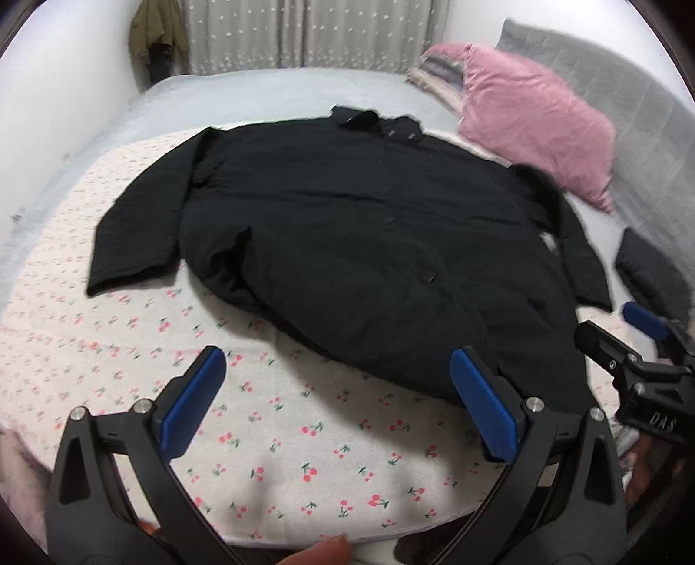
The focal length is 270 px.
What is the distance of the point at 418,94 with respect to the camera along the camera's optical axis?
0.87 metres

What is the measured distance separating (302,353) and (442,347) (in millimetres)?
117

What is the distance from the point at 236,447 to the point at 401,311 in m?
0.15

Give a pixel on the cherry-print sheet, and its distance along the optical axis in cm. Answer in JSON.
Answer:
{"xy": [260, 434], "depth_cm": 16.9}

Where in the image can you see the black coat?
(347,226)

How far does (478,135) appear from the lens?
683 mm

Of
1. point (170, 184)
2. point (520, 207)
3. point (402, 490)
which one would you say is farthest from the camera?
point (520, 207)

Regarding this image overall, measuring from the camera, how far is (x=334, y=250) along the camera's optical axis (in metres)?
0.25

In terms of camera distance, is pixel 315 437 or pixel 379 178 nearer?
pixel 315 437

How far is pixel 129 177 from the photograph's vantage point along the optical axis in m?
0.34

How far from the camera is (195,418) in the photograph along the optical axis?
73mm

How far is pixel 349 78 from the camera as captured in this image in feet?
2.97

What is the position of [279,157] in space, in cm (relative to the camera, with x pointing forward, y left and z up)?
(38.7, 9.2, 19.1)

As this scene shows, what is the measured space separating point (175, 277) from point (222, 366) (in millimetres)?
185

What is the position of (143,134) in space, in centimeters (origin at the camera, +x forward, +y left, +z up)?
(46.1, 48.0, 35.8)

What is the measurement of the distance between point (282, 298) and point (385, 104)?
0.74 m

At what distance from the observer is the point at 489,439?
6.5 cm

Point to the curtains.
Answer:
(303, 34)

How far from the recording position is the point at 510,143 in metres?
0.58

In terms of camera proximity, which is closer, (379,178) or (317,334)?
(317,334)
